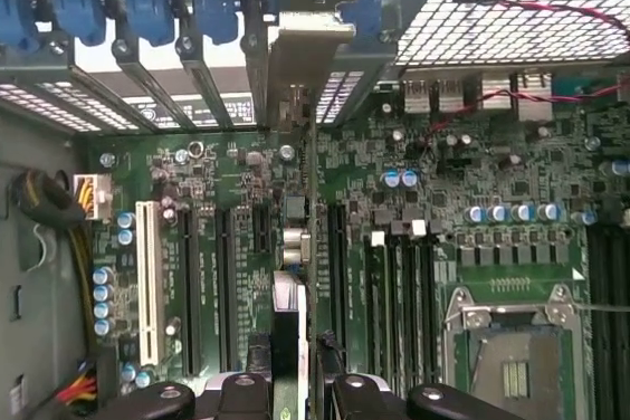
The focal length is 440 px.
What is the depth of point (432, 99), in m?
0.233
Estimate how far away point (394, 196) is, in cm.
24.3
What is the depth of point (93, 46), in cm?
13.4
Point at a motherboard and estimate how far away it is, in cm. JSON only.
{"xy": [457, 223], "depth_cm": 24.2}
